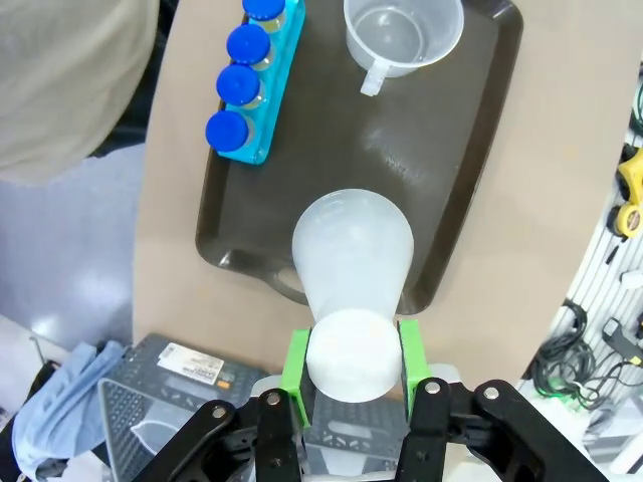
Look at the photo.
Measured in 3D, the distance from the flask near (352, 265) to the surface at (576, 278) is 24.4 inches.
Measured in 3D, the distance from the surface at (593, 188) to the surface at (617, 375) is 22.5 inches.
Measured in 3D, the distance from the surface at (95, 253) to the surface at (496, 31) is 67.5 inches.
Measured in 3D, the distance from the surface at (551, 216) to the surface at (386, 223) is 12.6 inches.
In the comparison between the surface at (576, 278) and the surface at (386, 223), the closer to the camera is the surface at (386, 223).
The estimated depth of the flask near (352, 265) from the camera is 6.8 inches.
